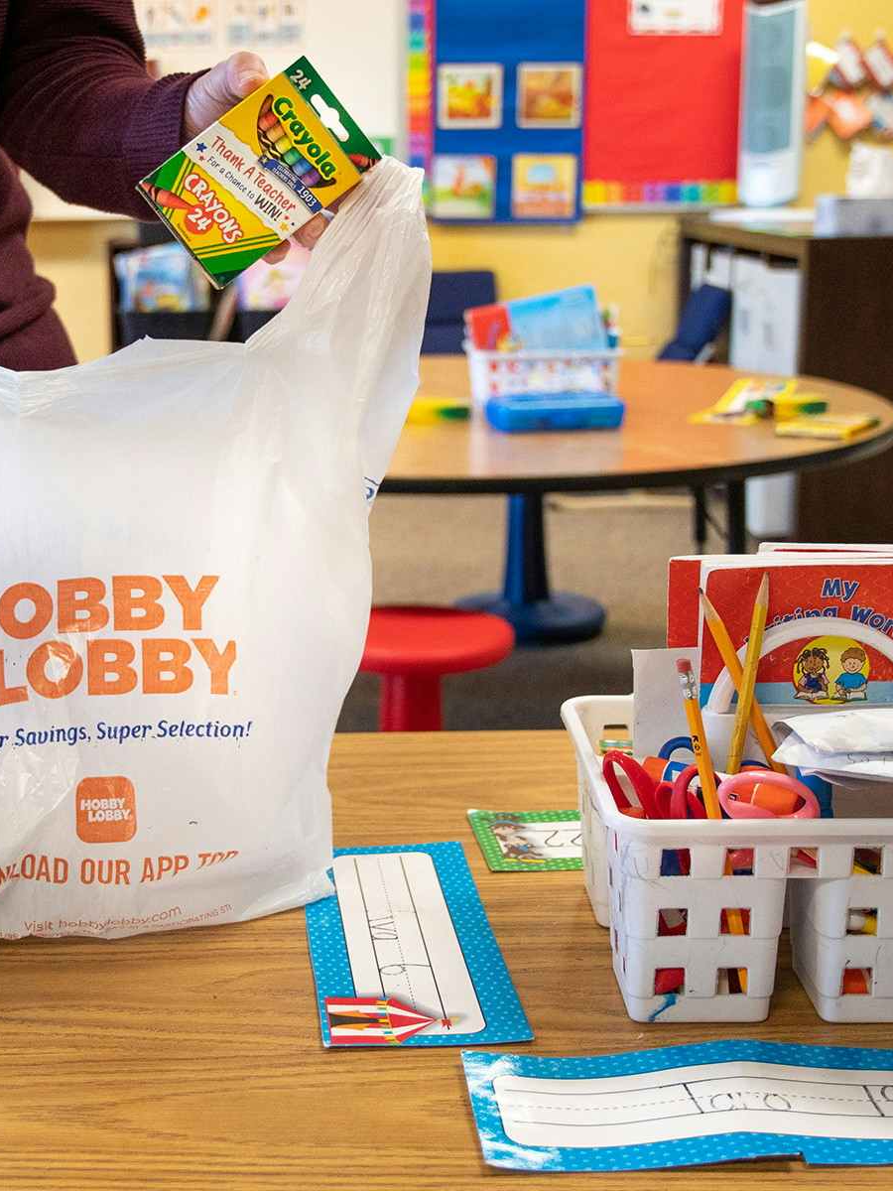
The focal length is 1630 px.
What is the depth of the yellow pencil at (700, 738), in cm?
73.0
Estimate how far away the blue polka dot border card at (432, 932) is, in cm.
80.0
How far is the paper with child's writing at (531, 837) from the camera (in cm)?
93.2
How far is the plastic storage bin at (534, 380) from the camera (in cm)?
255.3
